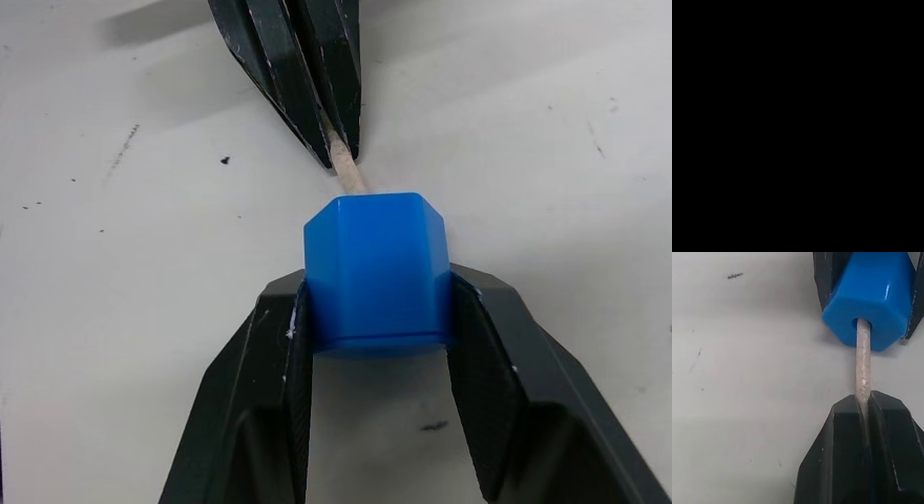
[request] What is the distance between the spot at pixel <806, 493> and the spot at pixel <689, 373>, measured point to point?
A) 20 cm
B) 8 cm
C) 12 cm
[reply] B
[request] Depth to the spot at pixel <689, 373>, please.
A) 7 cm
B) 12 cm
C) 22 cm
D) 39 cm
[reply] B
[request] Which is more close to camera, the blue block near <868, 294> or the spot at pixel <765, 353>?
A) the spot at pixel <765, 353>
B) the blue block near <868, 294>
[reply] B
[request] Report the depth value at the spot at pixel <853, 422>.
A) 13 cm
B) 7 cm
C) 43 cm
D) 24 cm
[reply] B
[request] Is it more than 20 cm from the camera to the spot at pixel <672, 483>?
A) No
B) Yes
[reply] A
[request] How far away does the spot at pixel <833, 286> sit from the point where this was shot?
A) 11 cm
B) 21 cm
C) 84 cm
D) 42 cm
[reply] A
